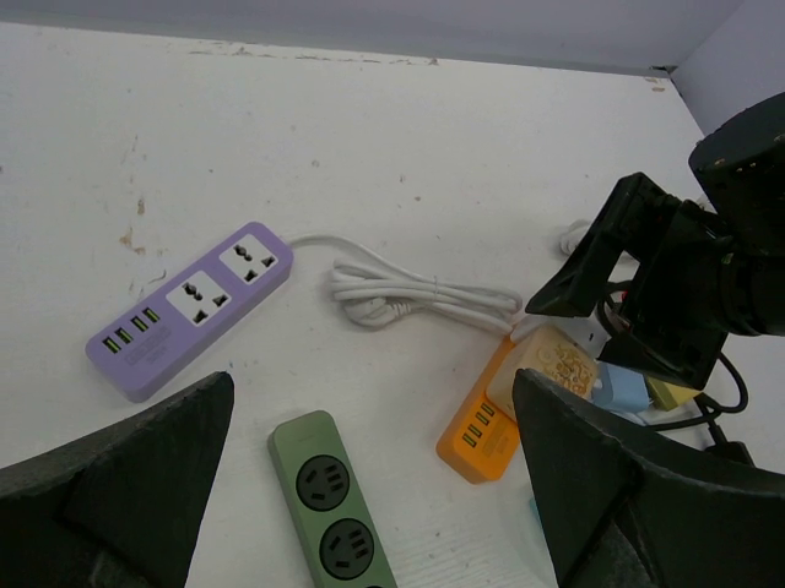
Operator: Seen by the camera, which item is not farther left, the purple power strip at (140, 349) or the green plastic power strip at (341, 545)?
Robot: the green plastic power strip
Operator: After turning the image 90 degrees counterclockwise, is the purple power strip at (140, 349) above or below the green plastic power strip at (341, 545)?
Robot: below
